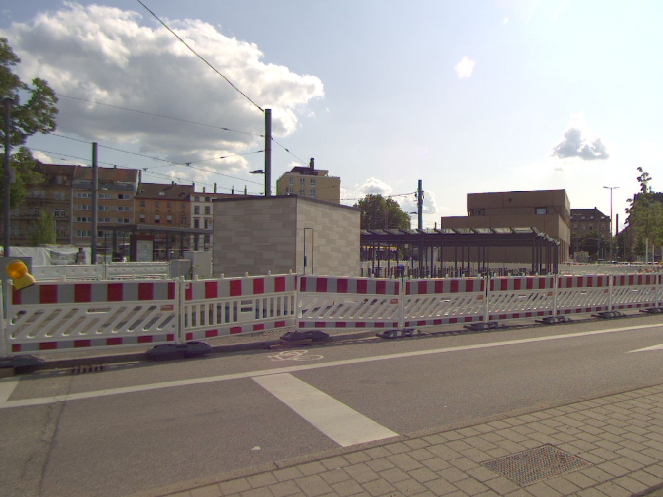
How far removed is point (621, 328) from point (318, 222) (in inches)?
300

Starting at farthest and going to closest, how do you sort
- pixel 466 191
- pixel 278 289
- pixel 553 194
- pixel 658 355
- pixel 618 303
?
pixel 466 191
pixel 553 194
pixel 618 303
pixel 278 289
pixel 658 355

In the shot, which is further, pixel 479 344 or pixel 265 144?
pixel 265 144

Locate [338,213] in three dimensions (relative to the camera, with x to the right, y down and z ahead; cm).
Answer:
(21, -99, 1414)

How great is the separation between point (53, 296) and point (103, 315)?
19.6ft

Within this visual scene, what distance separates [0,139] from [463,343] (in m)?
10.7

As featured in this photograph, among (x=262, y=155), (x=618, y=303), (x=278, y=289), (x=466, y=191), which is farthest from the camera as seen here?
(x=466, y=191)

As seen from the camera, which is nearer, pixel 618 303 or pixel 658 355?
pixel 658 355

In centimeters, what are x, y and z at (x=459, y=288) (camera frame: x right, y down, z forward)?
(269, 79, 987)

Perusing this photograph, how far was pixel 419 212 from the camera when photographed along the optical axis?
36163mm

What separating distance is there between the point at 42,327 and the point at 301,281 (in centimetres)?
591

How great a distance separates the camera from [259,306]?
488 inches

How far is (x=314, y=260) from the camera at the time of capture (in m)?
12.9

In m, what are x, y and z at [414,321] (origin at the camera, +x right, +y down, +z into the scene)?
(1.65, 1.40, 9.42)

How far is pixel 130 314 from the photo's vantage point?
12596mm

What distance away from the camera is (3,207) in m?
11.1

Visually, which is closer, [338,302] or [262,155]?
[338,302]

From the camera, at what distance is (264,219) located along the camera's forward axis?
12425 millimetres

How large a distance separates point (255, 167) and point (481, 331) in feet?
41.8

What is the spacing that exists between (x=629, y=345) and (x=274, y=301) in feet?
26.0

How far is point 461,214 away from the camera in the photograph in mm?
38507

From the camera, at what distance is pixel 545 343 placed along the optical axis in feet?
25.5

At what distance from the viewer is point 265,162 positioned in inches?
768
